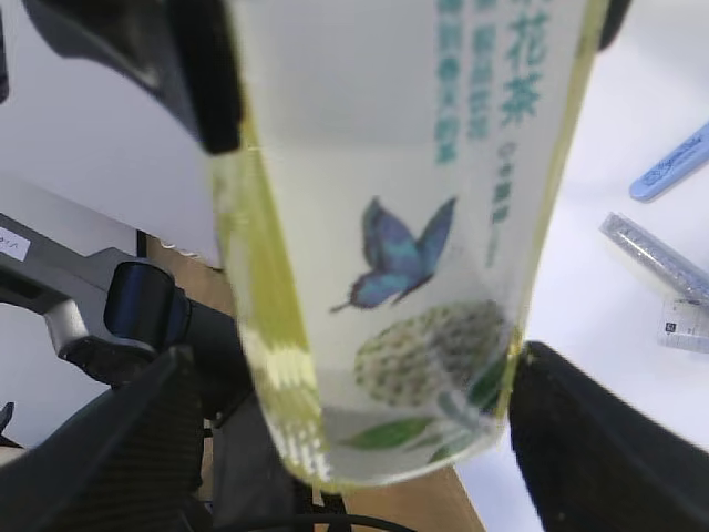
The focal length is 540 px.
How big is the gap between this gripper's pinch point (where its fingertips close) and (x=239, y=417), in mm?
434

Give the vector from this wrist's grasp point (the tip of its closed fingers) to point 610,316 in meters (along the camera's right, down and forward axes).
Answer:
(0.158, 0.018, 0.215)

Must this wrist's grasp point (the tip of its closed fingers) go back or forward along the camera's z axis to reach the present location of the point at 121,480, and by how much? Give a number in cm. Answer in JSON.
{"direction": "back", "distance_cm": 3.7}

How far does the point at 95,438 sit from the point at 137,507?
1.7 cm

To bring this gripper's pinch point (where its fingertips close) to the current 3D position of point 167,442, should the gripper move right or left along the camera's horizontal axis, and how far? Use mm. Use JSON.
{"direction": "left", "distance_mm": 34}

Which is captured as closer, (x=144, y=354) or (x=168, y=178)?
(x=144, y=354)

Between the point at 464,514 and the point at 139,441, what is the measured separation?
1.037 feet

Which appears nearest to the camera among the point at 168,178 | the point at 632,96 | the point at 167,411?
the point at 167,411

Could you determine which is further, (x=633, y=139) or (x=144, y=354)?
(x=144, y=354)

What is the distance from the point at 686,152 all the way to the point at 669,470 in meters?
0.33

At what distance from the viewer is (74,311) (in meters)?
0.45

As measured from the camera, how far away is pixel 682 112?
0.36m

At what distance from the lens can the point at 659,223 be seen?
33.9 cm

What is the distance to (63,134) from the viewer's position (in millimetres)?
1020

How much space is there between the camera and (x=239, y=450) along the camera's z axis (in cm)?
49.0

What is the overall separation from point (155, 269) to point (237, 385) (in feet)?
0.44

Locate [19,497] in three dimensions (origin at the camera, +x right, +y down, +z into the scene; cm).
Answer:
(-4.1, 3.0, 6.6)

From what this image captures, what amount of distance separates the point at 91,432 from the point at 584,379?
83 millimetres

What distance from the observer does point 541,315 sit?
374 mm

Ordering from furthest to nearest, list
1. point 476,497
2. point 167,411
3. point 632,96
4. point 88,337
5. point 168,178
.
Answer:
point 168,178 → point 88,337 → point 632,96 → point 476,497 → point 167,411

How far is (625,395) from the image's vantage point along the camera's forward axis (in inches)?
12.24

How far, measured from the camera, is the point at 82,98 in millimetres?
963

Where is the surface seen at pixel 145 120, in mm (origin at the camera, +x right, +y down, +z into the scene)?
(-380, -226, 985)

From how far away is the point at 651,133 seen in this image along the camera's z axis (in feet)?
1.21

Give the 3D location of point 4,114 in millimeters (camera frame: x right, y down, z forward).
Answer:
(-645, -240, 1005)

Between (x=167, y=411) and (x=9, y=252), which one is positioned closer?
(x=167, y=411)

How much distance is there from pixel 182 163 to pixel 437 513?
864 mm
